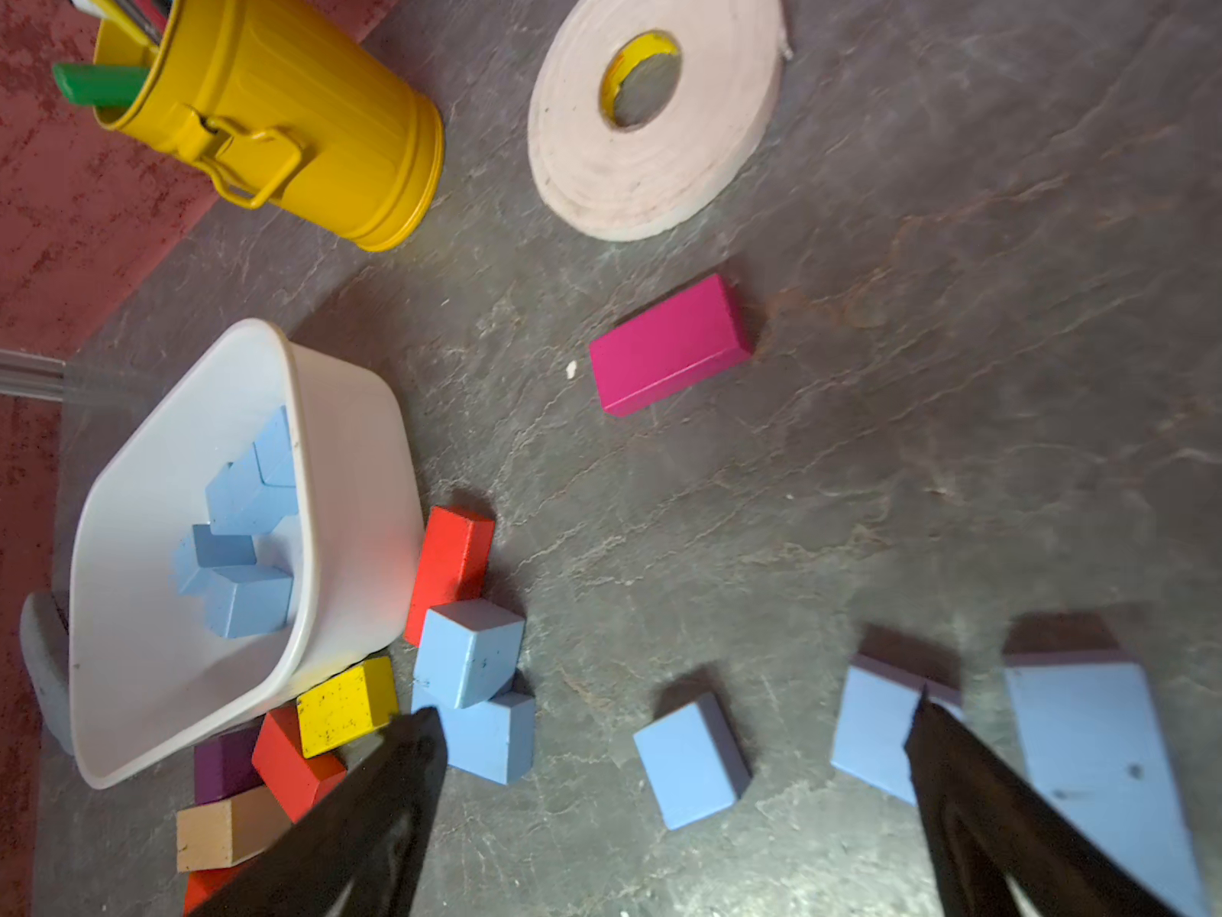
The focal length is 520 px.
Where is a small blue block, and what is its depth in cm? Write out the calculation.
Pixel: (692, 763)
Edge pixels: (649, 780), (736, 742)
Span in the image = √((736 − 649)² + (780 − 742)²) = 95 px
Real span ≈ 3.3 cm
Depth = focal length × real span / span in the image = 520 × 3.3 / 95 = 18.1 cm
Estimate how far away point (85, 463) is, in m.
0.506
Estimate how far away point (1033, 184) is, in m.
0.156
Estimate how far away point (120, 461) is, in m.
0.297
